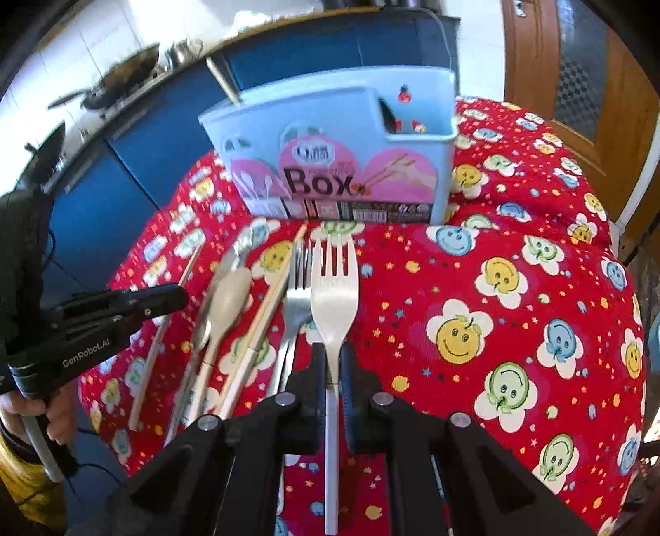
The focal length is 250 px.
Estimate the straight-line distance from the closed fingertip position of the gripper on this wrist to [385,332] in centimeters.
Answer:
3.4

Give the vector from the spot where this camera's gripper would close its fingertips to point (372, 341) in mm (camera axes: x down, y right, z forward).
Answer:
(-5, 23, 12)

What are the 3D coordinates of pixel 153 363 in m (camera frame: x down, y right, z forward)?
(0.067, -0.154, 0.172)

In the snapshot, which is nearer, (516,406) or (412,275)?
(516,406)

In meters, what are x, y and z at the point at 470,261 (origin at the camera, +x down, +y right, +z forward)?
(-0.017, 0.094, 0.151)

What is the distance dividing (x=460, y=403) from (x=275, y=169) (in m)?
0.20

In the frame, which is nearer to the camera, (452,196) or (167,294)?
(167,294)

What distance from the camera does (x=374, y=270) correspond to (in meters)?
0.16

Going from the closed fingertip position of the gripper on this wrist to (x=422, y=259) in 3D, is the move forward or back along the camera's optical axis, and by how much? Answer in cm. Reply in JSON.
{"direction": "forward", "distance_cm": 3.2}

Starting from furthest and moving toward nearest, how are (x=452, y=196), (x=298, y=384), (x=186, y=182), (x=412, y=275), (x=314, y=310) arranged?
1. (x=186, y=182)
2. (x=452, y=196)
3. (x=412, y=275)
4. (x=314, y=310)
5. (x=298, y=384)

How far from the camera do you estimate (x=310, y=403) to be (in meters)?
0.08

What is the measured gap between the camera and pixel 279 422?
2.67 inches

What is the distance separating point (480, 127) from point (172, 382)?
43.1cm

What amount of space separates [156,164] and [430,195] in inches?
27.97

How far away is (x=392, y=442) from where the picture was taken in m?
0.06

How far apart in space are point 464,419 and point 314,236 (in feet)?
0.54

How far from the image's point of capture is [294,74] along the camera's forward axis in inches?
22.53

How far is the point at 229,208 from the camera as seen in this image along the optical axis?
10.83 inches

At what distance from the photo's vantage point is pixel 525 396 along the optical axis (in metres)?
0.10

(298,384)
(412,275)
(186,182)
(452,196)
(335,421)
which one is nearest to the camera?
(298,384)

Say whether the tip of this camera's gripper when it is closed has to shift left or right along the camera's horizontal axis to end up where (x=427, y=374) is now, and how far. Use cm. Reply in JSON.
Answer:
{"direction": "right", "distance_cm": 5.1}

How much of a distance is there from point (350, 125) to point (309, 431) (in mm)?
154

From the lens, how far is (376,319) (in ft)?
0.48

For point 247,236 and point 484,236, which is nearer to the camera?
point 484,236

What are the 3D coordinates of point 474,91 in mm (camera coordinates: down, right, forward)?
(-1114, 819, 944)

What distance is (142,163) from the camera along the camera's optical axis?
0.48m

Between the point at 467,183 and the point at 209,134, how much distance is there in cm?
22.8
